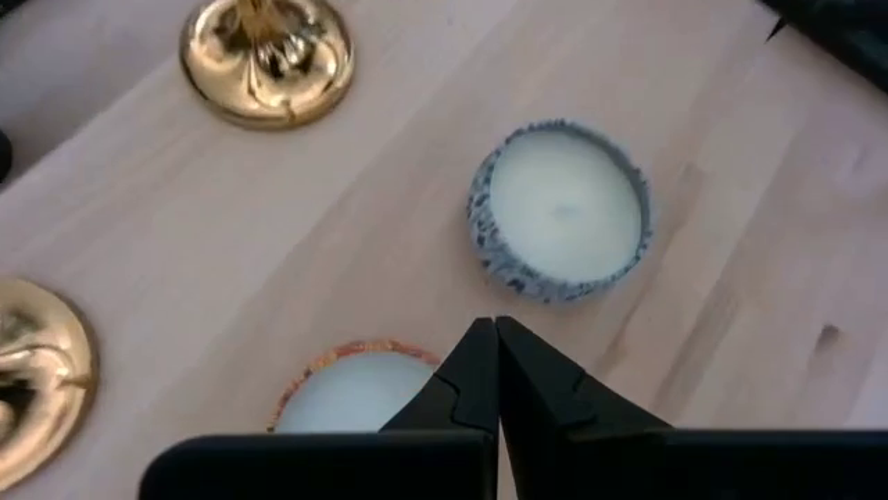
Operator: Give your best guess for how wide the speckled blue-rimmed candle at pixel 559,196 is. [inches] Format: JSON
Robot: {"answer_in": 2.3}
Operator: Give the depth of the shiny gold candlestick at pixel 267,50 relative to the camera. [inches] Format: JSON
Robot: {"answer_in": 6.5}
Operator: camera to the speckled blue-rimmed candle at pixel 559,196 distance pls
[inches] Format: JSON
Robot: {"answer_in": 6.1}
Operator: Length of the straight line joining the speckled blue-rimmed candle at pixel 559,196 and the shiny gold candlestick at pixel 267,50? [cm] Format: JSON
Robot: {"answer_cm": 12.0}
